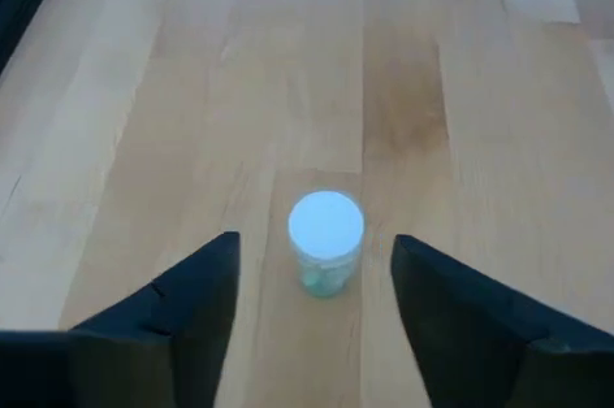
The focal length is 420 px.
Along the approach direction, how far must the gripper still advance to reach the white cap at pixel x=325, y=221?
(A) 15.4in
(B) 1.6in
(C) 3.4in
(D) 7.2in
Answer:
B
